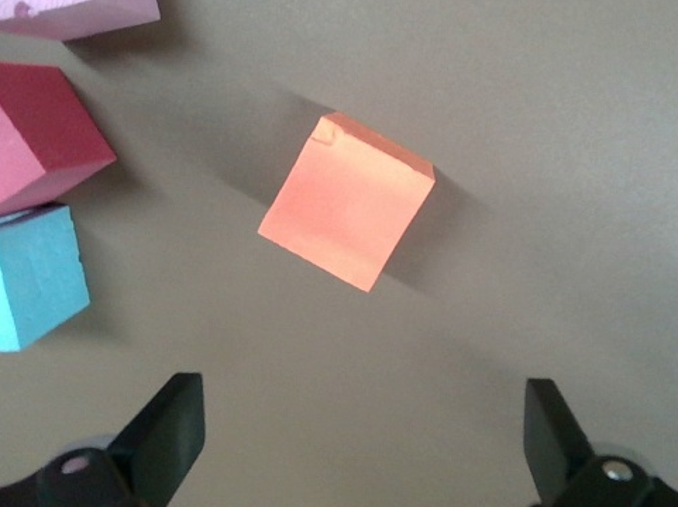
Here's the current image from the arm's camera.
If a sheet slid horizontally across the camera's lens and covered the orange block @ (355, 188) before the red block @ (23, 141), which side did it come in from, right or left?
Options: left | right
right
If the red block @ (23, 141) rolls and bumps the orange block @ (355, 188), does the orange block @ (355, 188) get pushed left or right as the camera sees it?
Options: right | left
right
